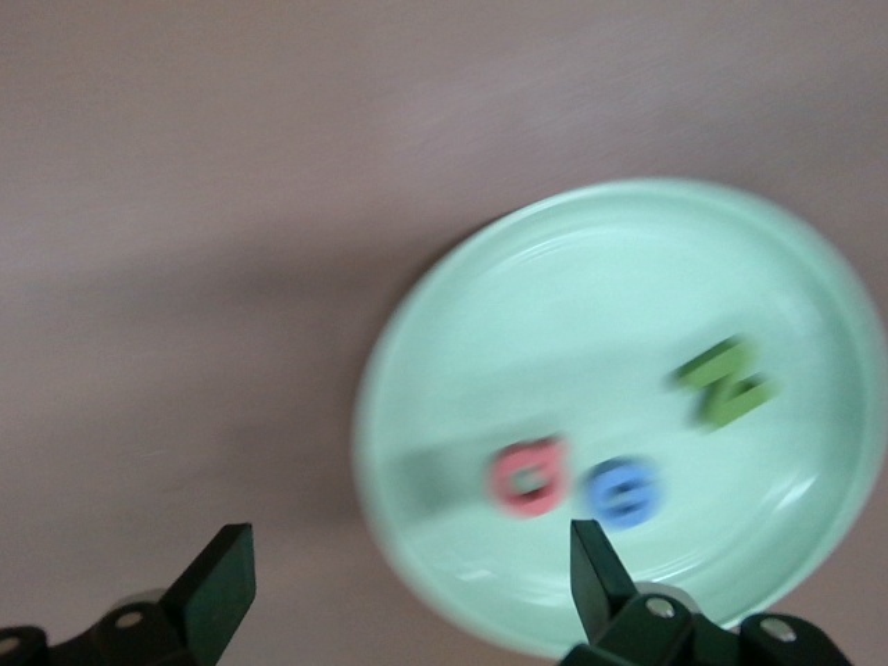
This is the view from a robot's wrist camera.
Which direction, left or right, in the camera's frame, would you tell someone to slide the red letter at pixel [526, 477] so it sits level with the gripper side to side?
Answer: Left.
Which way does the green letter at pixel [724, 382] travel if it's shoved outward, away from the photo's middle, right or left?
Answer: Right.
If you cut the photo in half but wanted to keep the green letter at pixel [724, 382], which half would you throw away, left or right?
Answer: Left.
